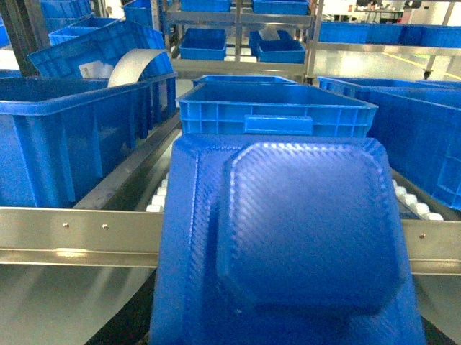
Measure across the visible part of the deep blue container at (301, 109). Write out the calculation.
Actual size ≈ 30.1 cm
Edges: (180, 107), (374, 111)
Size in the image = √((374 - 180)² + (111 - 107)²) = 194 px
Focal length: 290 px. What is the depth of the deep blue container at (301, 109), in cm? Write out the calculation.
Depth = focal length × actual size / size in the image = 290 × 30.1 / 194 = 45.0 cm
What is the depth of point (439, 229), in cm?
43.1
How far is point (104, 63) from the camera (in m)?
0.825
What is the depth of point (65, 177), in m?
0.431
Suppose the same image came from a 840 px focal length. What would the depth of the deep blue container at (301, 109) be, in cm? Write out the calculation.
Depth = focal length × actual size / size in the image = 840 × 30.1 / 194 = 130.3 cm
